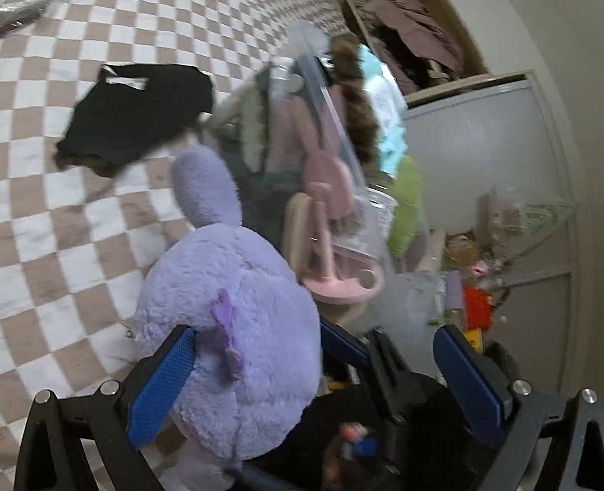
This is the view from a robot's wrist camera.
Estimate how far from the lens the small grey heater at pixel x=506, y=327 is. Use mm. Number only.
Not in the image.

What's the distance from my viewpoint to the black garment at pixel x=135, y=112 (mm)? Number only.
238

